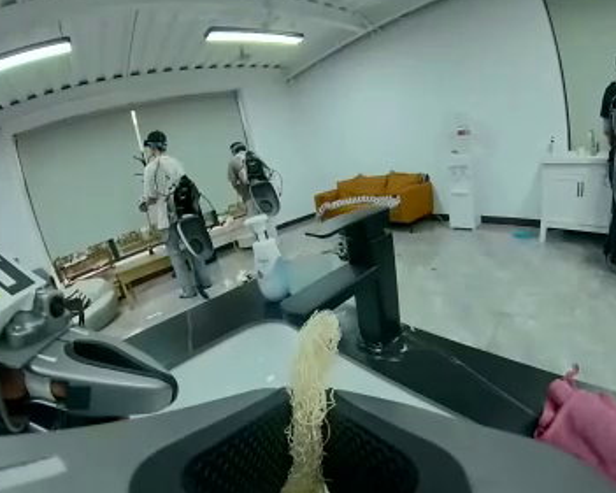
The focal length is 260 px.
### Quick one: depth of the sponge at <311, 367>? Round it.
The image puts the sponge at <311, 367> at a depth of 0.1 metres.

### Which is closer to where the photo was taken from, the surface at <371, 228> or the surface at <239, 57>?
Between the surface at <371, 228> and the surface at <239, 57>, the lens is nearest to the surface at <371, 228>.

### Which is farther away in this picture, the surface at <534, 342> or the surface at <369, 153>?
As for the surface at <534, 342> and the surface at <369, 153>, the farther away is the surface at <369, 153>.

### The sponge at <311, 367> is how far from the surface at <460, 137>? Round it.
From the surface at <460, 137> to the sponge at <311, 367> it is 3.5 metres.

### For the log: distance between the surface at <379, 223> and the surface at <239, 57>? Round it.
From the surface at <379, 223> to the surface at <239, 57> it is 4.6 metres.

